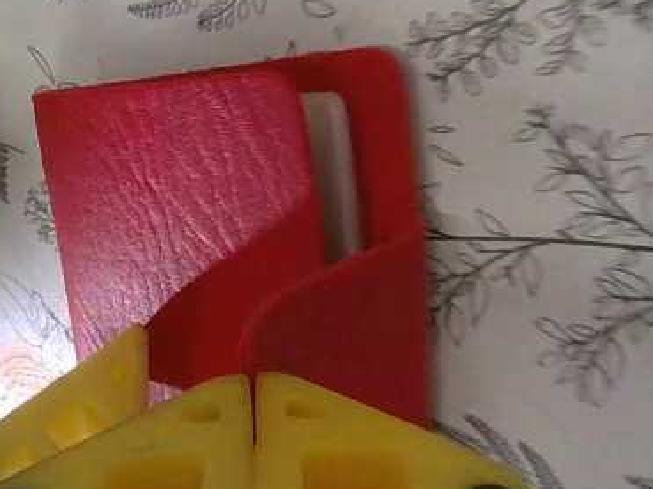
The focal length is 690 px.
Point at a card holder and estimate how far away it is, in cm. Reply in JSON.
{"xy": [186, 204], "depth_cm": 13.0}
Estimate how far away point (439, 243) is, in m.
0.119
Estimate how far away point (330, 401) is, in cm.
8.1
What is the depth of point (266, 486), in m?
0.064
